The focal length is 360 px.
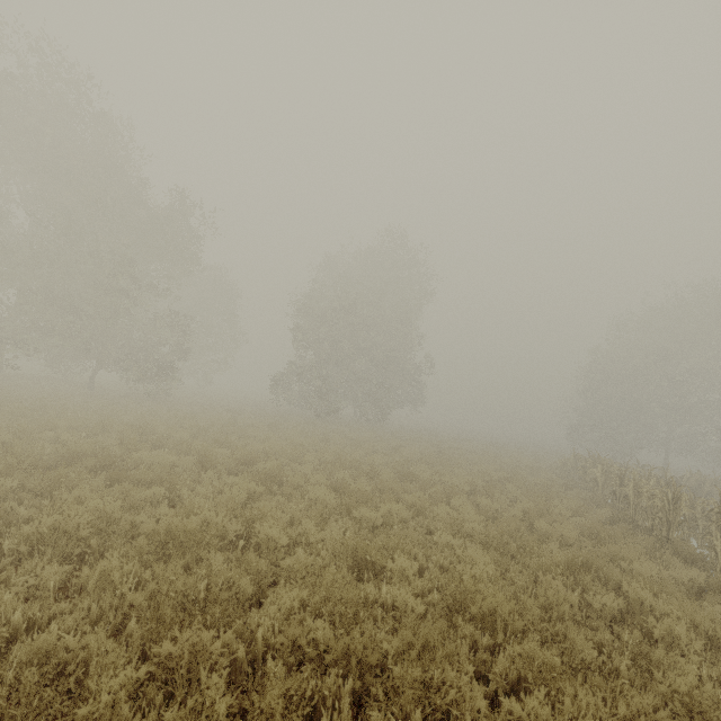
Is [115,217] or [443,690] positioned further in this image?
[115,217]

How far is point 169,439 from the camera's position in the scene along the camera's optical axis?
12.3m

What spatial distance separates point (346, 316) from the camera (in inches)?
1077

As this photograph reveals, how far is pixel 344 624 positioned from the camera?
4.09 m

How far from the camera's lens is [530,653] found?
3977mm

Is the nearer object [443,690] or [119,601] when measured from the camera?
[443,690]

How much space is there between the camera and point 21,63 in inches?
736

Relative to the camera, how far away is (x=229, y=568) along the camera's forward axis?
470 cm

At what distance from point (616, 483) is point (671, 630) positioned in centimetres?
959

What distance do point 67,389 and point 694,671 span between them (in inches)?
1076

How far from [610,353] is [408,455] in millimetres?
32856

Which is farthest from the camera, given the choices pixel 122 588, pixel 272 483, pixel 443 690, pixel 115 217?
pixel 115 217

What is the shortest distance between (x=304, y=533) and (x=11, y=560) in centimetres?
405

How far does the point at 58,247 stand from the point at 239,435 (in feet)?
49.8

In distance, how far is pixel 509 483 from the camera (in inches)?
525

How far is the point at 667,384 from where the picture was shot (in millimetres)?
29703

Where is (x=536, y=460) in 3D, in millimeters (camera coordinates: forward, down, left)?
(25203, 6970, -12326)

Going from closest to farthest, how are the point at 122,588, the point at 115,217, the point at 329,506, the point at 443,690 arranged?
the point at 443,690
the point at 122,588
the point at 329,506
the point at 115,217

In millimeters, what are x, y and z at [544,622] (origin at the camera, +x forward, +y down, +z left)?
(4711, 3423, -2407)

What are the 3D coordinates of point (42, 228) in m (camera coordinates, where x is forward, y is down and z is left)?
(19.08, -7.01, 16.84)

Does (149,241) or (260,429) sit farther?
(149,241)

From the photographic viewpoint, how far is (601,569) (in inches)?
267
